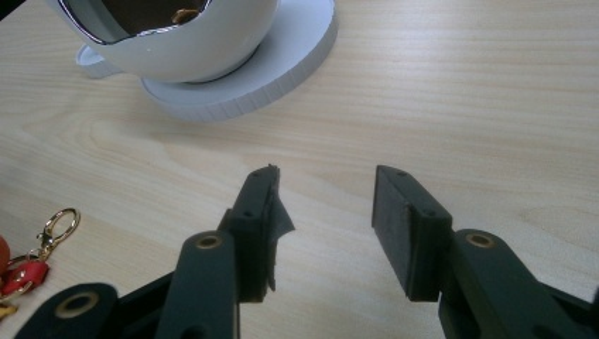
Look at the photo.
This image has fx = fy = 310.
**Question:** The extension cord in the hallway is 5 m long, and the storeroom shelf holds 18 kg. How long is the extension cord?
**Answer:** 5 m

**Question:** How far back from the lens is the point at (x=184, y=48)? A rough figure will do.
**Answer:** Somewhere near 17 cm.

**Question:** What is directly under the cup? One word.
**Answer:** Coaster

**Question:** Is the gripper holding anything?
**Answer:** No, it's empty

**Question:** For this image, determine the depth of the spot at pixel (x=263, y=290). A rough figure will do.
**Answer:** Roughly 8 cm.

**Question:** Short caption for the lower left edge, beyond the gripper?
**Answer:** Red keychain with gold clasp

